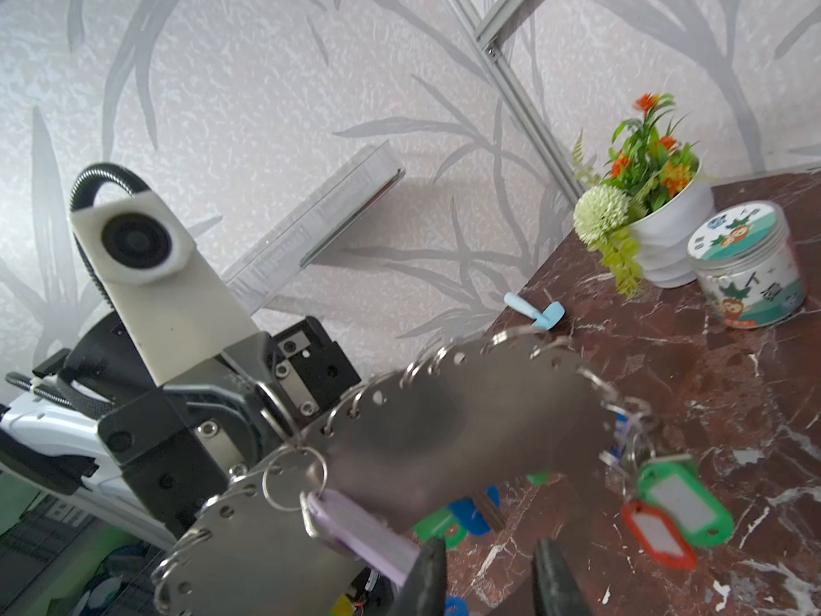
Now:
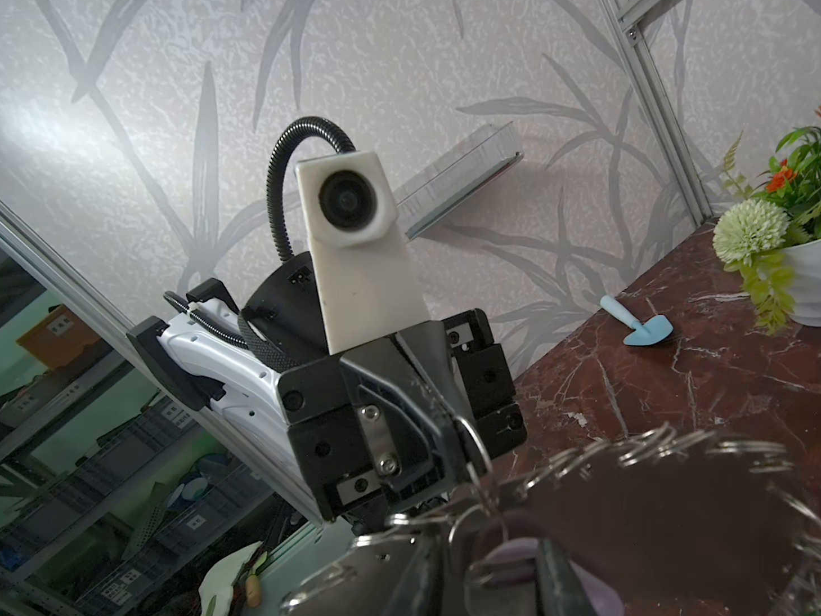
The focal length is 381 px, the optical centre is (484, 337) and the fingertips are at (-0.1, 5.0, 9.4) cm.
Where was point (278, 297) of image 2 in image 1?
[103, 351]
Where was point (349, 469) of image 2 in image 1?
[201, 493]
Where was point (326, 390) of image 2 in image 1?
[155, 422]
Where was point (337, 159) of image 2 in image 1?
[115, 203]
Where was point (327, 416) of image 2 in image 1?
[163, 448]
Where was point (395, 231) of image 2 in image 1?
[198, 261]
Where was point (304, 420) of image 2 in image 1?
[137, 458]
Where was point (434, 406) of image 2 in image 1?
[248, 394]
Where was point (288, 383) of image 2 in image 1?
[110, 426]
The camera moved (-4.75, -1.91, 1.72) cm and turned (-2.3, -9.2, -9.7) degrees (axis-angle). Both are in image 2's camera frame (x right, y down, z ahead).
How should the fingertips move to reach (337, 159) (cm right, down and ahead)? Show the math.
Same point in image 1: (115, 203)
Lens distortion: small
With the camera's turn undone = (115, 203) rotated by (2.3, 9.2, 9.7) degrees = (238, 154)
Parallax in x = 238 - 337 = -99 px
Pixels from centre = 238 - 484 = -246 px
Depth = (focal length * move right - pixels from centre * move ahead) / parallax = (381 * (-4.75) - (-246) * 1.72) / (-99) = (-1809.75 - (-423.12)) / (-99) = -1386.63 / (-99) = 14.0 cm
Right of the camera ~ -5.4 cm
Down from the camera ~ -6.2 cm
Offset = (right, down, depth) - fingertips = (-5.4, -6.2, 14.0) - (-0.1, 5.0, 9.4) = (-5.3, -11.2, 4.6) cm
Between the fingers? no
